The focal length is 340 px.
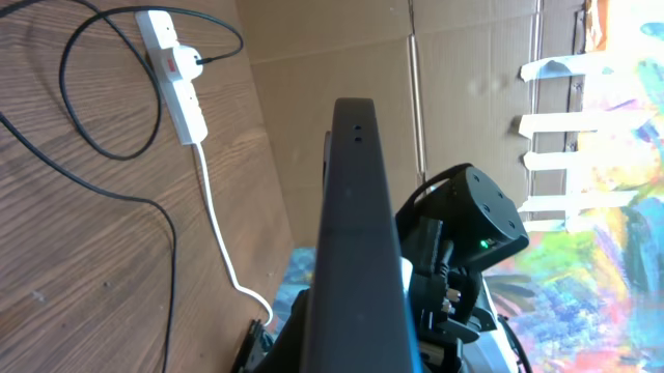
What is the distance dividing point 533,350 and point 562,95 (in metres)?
0.927

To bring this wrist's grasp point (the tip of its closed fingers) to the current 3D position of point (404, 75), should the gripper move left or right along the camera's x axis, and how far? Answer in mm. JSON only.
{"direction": "right", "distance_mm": 190}

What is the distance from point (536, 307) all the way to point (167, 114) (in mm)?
1265

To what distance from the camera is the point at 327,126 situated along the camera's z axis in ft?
3.184

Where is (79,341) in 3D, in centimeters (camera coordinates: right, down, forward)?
(-26.0, 15.9, 34.2)

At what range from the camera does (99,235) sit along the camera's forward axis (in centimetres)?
38.2

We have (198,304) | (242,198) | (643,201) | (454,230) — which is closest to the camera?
(454,230)

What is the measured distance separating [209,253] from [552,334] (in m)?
1.236

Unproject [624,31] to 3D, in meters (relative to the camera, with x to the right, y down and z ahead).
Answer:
(0.712, -0.380, 0.817)

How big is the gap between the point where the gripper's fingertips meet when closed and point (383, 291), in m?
0.039

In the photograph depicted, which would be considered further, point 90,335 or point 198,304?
point 198,304

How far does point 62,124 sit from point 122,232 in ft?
0.461

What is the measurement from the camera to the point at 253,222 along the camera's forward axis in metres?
0.822

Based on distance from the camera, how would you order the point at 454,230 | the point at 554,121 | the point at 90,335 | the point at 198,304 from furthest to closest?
the point at 554,121 → the point at 198,304 → the point at 90,335 → the point at 454,230

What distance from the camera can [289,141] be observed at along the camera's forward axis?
0.999 m

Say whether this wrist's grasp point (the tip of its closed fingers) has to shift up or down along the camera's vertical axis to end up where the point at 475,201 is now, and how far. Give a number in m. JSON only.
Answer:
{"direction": "up", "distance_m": 0.024}

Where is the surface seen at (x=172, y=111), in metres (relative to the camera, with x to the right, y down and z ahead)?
(-0.257, -0.121, 0.538)

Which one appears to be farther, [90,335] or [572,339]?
[572,339]

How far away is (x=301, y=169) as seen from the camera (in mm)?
1028

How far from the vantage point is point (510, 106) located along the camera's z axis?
902 mm

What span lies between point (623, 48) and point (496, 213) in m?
0.934

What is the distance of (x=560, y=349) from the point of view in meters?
1.218

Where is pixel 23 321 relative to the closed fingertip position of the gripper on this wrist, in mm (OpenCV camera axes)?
(-272, 85, 200)

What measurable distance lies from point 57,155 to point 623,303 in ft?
5.007

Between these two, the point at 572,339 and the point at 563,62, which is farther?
the point at 572,339

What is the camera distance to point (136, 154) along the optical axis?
45.6cm

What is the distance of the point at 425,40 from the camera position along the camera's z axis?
0.858 m
